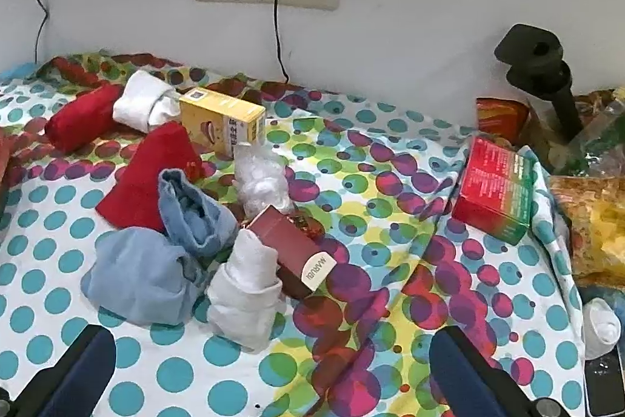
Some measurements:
Could you tell me how far apart the yellow box @ x=222, y=124 and the red roll @ x=79, y=118 really are? Use a full sentence. The real-world distance between the yellow box @ x=222, y=124 and the red roll @ x=79, y=118 is approximately 0.161 metres.
Please report the distance between the lens and the red-green box @ x=494, y=187. Tell me briefly. The scene depth at the red-green box @ x=494, y=187 is 0.301 metres.
the yellow box @ x=222, y=124, width
Use a full sentence. The span of the yellow box @ x=222, y=124 from edge to edge is 0.060 metres.
